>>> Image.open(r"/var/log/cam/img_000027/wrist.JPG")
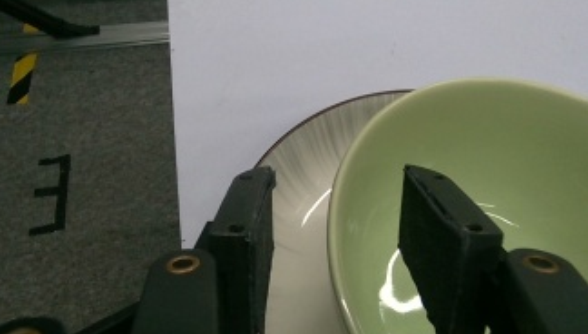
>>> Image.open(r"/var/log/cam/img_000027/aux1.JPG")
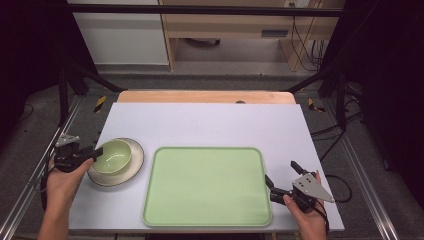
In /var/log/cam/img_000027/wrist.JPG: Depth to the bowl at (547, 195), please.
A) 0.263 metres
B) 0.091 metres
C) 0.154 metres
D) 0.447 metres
C

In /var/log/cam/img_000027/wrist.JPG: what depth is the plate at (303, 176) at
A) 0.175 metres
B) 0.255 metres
A

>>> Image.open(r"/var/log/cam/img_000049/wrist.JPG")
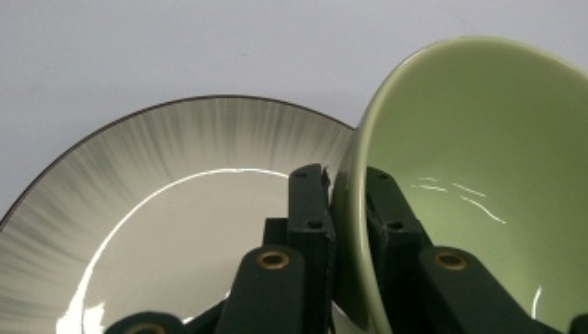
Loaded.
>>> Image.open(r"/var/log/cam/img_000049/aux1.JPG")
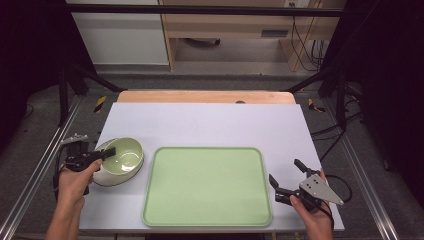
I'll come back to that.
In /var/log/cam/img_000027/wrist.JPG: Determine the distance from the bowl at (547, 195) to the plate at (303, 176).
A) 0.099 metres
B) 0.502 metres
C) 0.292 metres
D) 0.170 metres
A

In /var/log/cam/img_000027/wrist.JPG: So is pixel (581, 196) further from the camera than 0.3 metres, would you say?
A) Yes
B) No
B

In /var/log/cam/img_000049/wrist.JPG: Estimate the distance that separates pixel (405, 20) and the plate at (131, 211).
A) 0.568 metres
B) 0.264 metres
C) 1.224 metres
B

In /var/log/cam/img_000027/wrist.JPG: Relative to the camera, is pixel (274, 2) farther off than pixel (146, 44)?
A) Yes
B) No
B

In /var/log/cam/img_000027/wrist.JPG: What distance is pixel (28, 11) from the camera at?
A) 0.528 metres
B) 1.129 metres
B

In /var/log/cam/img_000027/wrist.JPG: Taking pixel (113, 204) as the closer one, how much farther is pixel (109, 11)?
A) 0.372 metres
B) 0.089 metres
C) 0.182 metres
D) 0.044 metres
A

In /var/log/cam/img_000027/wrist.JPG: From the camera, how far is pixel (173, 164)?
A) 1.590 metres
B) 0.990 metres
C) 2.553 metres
B

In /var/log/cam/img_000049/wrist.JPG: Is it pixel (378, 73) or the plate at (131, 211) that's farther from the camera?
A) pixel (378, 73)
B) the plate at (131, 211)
A

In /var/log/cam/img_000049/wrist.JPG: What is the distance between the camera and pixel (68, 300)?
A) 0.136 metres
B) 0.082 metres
A

